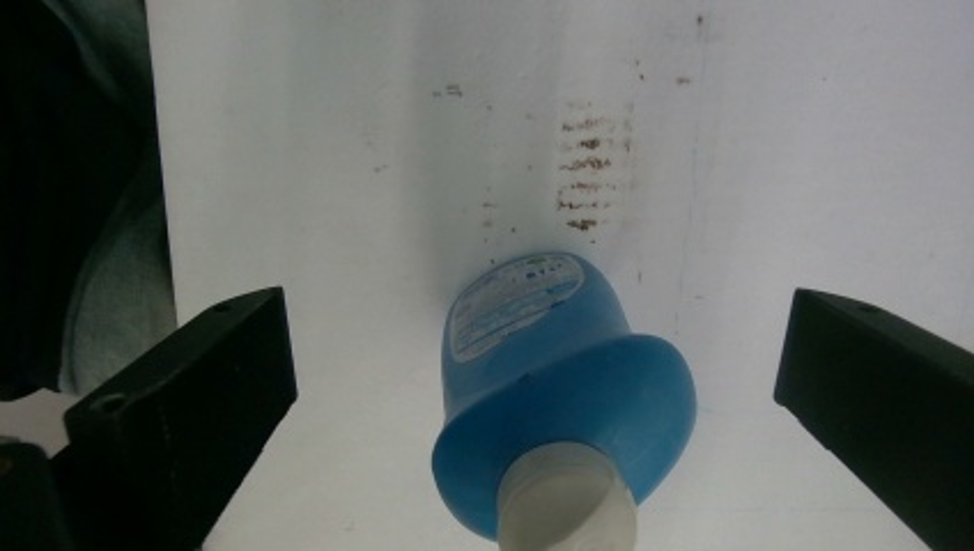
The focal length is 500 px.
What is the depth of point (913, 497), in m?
0.072
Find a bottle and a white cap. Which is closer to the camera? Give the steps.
Bottle: at (570, 398), depth ≈ 13.7 cm
White cap: at (566, 506), depth ≈ 11.0 cm
Depths: 11.0 < 13.7
Answer: white cap
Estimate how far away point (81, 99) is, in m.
0.342
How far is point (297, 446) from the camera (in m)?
0.316
